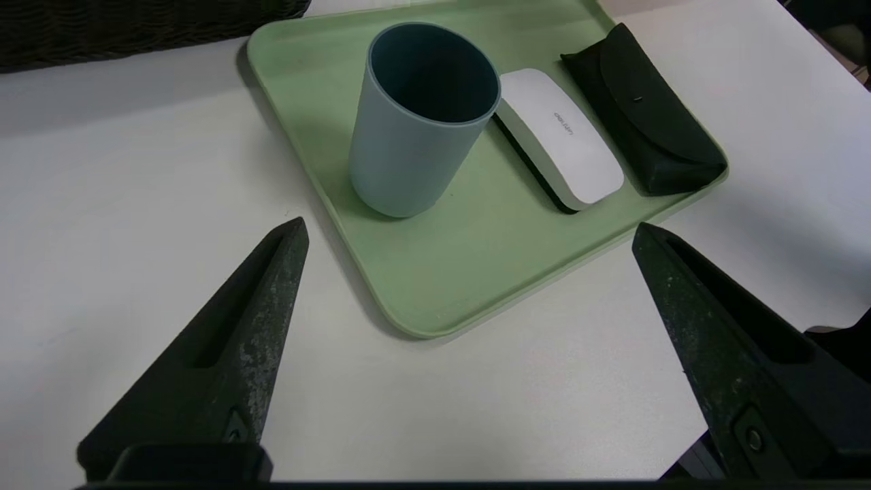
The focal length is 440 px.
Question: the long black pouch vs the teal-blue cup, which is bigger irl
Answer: the long black pouch

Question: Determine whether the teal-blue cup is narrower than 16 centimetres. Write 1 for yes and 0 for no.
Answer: 1

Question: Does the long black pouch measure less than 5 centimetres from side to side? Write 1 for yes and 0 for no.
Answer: 0

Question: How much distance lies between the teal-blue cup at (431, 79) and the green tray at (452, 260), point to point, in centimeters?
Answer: ~11.7 centimetres

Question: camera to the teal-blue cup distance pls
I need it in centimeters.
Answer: ~26.5 centimetres

